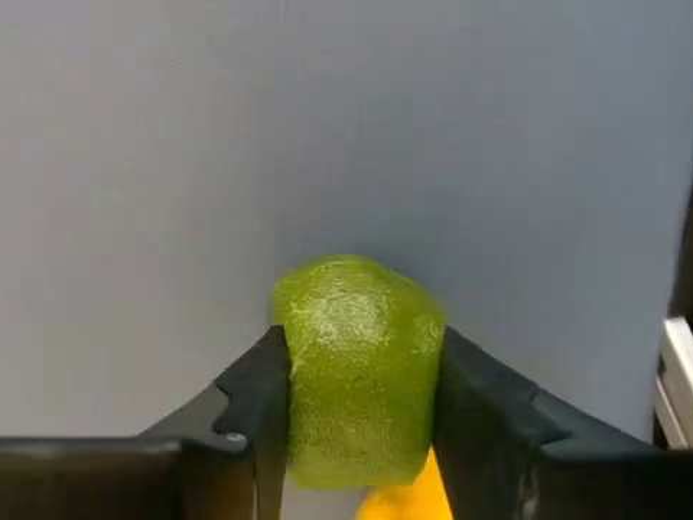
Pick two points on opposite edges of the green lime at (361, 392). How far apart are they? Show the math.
Physical span ≈ 4.8 cm
Edge pixels: (356, 256), (366, 486)
Span in the image = sqrt((366 - 356)^2 + (486 - 256)^2) = 230 px
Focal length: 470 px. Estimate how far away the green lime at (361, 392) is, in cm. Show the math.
Distance from the camera = focal length * physical span / span in the image = 470 * 4.8 / 230 = 9.8 cm
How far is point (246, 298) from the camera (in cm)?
13.0
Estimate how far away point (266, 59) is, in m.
0.104
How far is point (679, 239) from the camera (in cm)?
13.6
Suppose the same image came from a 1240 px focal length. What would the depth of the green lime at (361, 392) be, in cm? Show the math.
Distance from the camera = focal length * physical span / span in the image = 1240 * 4.8 / 230 = 25.9 cm
